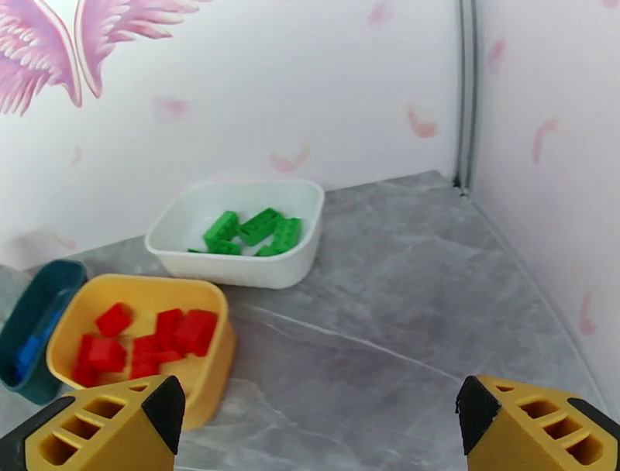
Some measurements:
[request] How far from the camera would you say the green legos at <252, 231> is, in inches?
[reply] 18.1 inches.
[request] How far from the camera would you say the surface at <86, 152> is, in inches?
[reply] 16.5 inches.
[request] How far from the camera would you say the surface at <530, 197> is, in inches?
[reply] 14.7 inches.
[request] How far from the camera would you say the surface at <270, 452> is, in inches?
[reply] 9.6 inches.
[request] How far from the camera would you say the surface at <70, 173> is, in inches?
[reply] 17.0 inches.
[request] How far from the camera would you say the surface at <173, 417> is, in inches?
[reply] 3.2 inches.
